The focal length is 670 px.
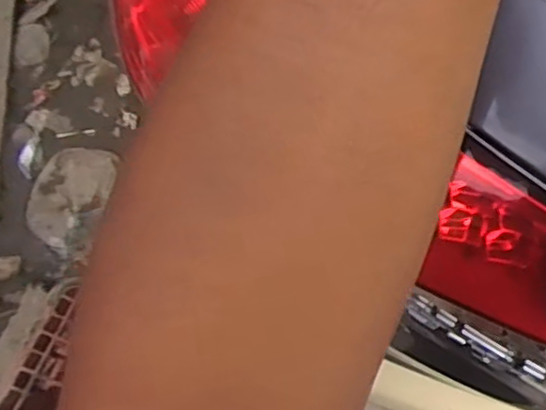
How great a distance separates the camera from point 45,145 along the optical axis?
1.454 meters

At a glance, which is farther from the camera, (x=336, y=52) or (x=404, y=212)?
(x=404, y=212)

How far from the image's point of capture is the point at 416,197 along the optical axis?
0.170 meters

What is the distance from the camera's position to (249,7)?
6.08 inches

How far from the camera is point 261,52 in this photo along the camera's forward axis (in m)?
0.154

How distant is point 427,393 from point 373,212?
674 mm

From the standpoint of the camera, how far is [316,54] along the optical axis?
151 mm

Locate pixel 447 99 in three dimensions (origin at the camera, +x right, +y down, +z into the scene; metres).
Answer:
(0.044, -0.027, 0.164)

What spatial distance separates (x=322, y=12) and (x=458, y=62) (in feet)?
0.132

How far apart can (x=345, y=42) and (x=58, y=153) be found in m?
1.377

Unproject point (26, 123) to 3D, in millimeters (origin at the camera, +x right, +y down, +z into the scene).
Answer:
(-506, -172, 1461)

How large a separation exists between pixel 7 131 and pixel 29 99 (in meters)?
0.080

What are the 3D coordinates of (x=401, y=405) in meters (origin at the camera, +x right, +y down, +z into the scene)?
(0.154, 0.238, 0.786)

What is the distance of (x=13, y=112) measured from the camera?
1465 millimetres

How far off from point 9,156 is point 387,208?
1.389 metres

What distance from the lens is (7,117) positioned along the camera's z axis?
1.463 meters

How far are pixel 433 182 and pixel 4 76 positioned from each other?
147.9 centimetres

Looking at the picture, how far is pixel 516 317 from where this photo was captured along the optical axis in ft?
1.148

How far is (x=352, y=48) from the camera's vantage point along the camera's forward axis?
149 millimetres
